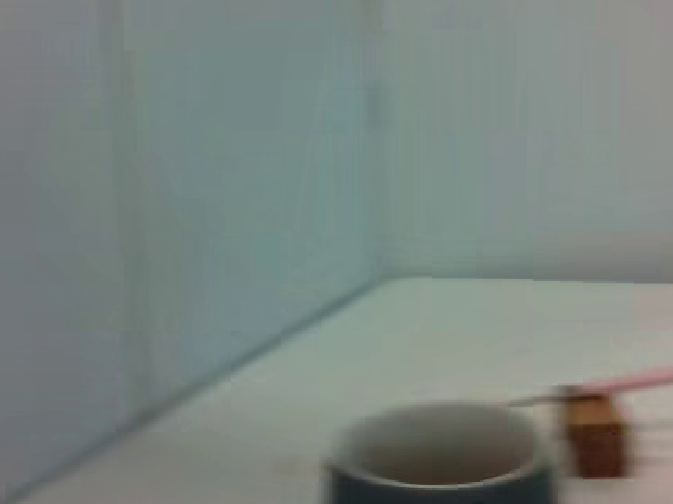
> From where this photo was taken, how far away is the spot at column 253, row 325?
~76 cm
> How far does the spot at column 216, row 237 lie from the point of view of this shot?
~70 cm
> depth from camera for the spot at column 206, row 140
~68 cm
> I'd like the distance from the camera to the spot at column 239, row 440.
~60 cm
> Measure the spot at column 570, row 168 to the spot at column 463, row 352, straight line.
~26 cm
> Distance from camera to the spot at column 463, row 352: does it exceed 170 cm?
No
